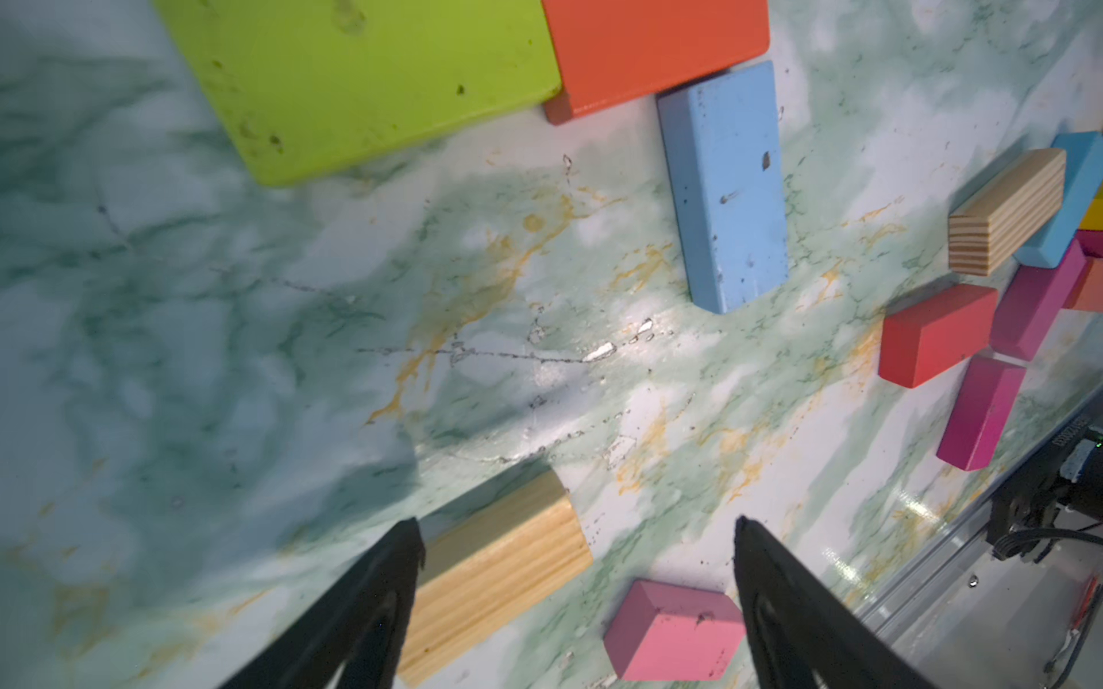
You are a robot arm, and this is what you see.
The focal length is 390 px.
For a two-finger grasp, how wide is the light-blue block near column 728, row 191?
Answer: Roughly 31 mm
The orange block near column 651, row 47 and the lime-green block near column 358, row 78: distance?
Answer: Roughly 61 mm
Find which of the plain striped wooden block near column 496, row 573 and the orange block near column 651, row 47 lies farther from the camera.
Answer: The plain striped wooden block
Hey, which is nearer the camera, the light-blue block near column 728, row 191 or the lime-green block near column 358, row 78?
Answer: The lime-green block
